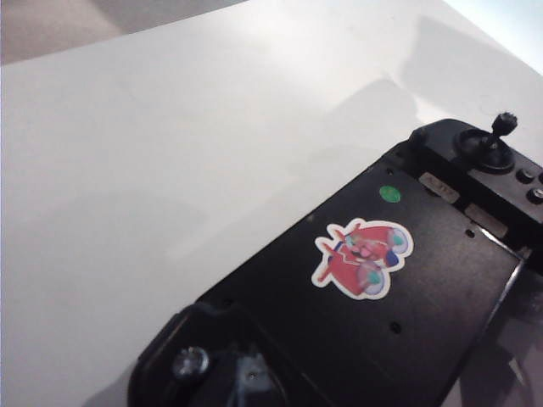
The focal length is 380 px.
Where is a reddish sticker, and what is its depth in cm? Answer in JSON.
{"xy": [362, 252], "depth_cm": 15.8}
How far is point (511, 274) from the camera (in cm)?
16.8
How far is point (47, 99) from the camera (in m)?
0.192
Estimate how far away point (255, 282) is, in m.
0.139
